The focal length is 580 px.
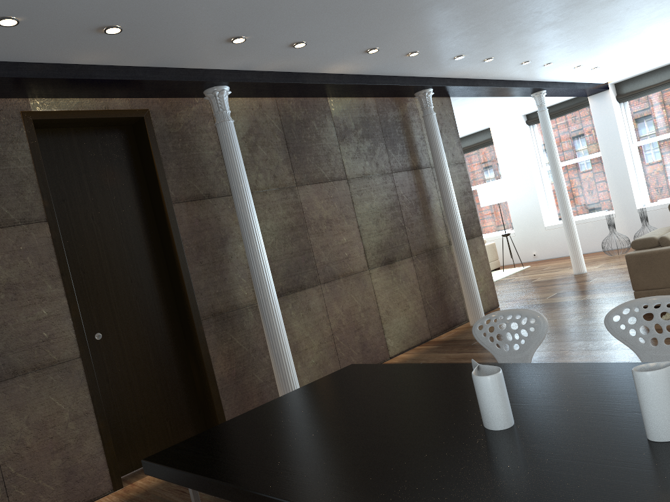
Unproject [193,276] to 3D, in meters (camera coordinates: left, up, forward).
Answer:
(1.18, -0.21, 4.85)

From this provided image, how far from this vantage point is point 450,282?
719cm

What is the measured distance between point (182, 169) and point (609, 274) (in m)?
6.30

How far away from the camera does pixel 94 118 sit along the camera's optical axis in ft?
14.8

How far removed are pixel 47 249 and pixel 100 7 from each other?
1.75 m

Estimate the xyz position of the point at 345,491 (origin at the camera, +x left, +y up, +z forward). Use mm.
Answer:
(-27, -643, 1551)

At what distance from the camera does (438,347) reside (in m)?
6.31

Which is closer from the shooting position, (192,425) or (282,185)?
(192,425)

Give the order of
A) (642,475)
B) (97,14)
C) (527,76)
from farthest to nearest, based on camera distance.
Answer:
(527,76) > (97,14) > (642,475)

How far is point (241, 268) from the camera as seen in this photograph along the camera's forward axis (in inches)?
204

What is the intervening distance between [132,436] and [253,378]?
108cm

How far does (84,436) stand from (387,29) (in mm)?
3911

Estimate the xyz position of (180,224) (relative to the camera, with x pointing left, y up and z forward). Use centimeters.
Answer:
(129, 22, 484)

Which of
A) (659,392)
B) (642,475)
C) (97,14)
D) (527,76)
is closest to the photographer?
(642,475)

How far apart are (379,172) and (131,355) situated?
3.37 metres

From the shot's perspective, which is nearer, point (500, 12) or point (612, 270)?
point (500, 12)

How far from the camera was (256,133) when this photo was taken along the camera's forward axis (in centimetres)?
552

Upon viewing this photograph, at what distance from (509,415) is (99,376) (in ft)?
11.9

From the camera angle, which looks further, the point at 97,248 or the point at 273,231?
the point at 273,231

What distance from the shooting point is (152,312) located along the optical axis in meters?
4.81

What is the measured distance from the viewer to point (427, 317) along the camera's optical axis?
6795 millimetres

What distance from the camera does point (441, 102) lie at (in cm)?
764

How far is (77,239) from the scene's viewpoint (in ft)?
14.8
